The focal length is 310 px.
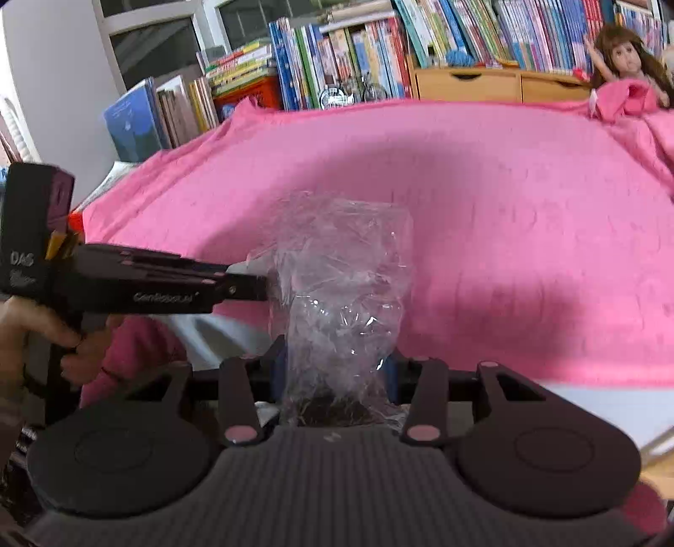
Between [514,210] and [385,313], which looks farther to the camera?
[514,210]

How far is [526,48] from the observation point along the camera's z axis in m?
0.459

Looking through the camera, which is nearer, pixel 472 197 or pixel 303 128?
pixel 472 197

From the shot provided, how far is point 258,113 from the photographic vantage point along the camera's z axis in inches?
30.15

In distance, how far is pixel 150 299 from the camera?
14.4 cm

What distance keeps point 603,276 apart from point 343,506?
228 millimetres

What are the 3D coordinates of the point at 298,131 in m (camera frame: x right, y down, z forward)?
(-0.075, -0.283, 0.617)

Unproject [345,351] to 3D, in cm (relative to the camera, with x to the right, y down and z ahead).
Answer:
(0.5, 3.4, 12.4)

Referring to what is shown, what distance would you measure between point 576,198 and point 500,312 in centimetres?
17.9

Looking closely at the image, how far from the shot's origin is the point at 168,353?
1.280 ft

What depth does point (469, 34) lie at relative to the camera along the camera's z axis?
1.770 feet

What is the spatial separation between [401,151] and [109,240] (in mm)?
490

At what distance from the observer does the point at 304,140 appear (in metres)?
0.548

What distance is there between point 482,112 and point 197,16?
1080 millimetres

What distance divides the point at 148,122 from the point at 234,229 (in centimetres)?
54.1

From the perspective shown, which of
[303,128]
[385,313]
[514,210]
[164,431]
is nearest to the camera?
[164,431]

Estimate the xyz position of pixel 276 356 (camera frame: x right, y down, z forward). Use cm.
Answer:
(-1.9, 3.1, 10.2)

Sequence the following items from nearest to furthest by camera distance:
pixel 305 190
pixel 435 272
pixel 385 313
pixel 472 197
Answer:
pixel 385 313 < pixel 435 272 < pixel 472 197 < pixel 305 190

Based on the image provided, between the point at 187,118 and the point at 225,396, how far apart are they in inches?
35.27

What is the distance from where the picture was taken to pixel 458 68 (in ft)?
1.850

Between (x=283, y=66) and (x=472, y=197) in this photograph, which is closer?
(x=472, y=197)

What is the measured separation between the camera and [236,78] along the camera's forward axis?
75.7cm

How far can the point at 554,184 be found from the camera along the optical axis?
26.5 centimetres
